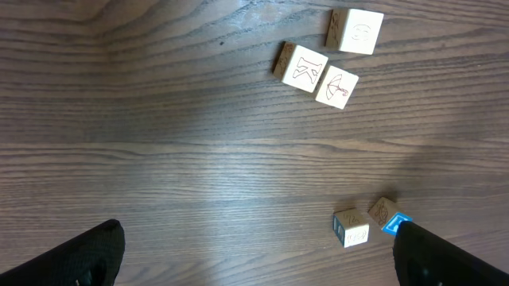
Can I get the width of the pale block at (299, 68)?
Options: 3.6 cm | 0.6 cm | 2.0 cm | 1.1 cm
3.6 cm

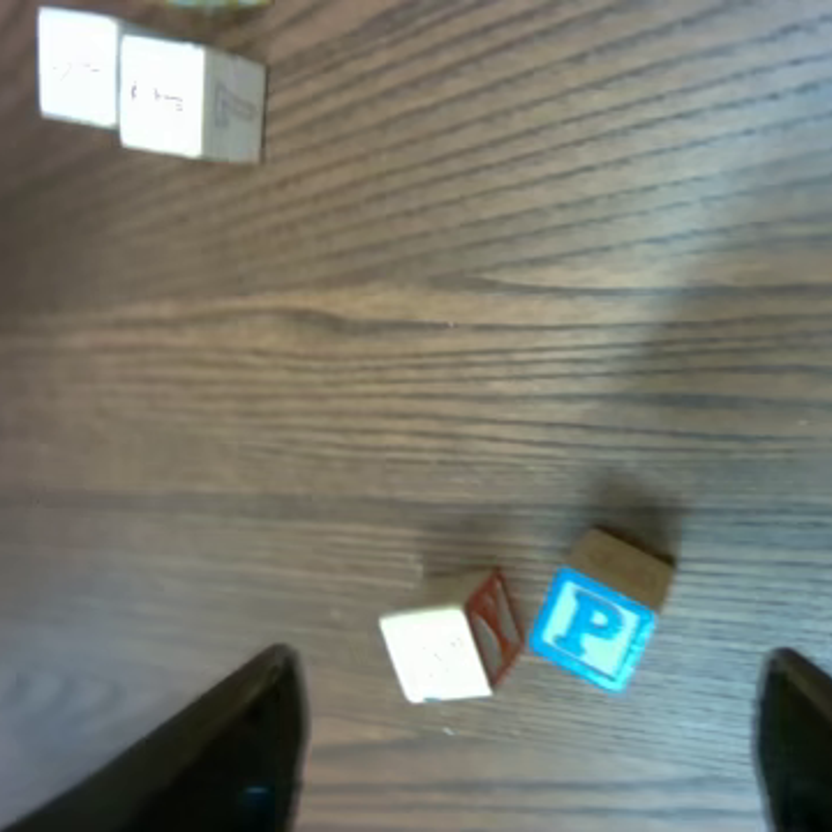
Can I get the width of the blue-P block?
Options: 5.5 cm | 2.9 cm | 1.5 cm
2.9 cm

